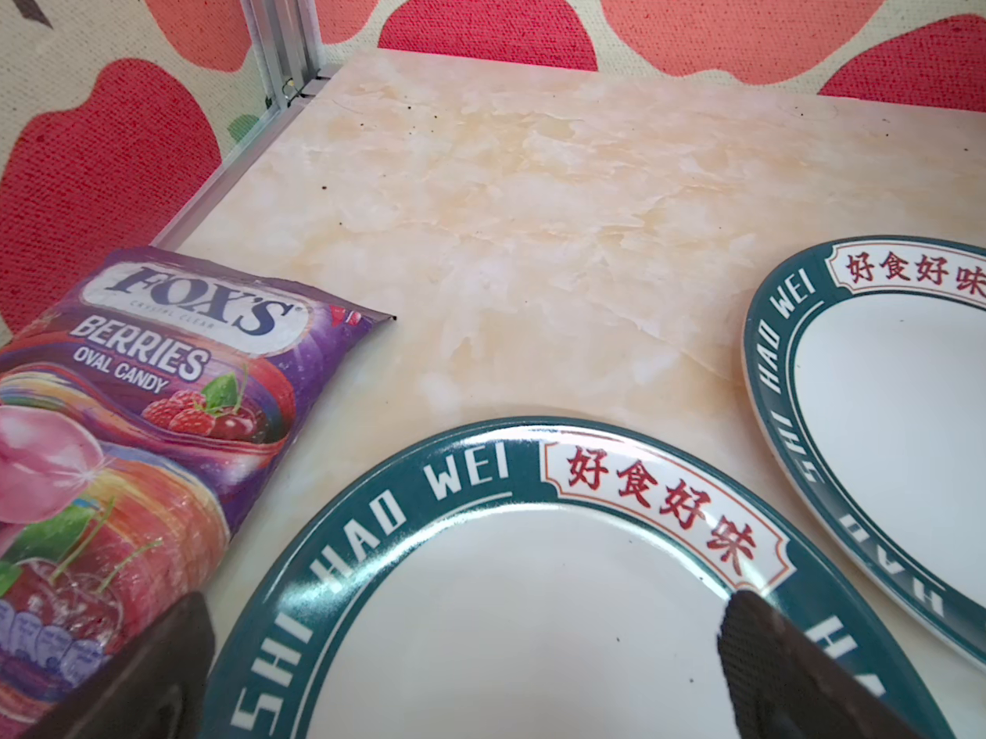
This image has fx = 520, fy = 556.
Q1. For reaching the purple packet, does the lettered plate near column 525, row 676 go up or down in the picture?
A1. up

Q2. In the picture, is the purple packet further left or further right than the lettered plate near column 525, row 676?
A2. left

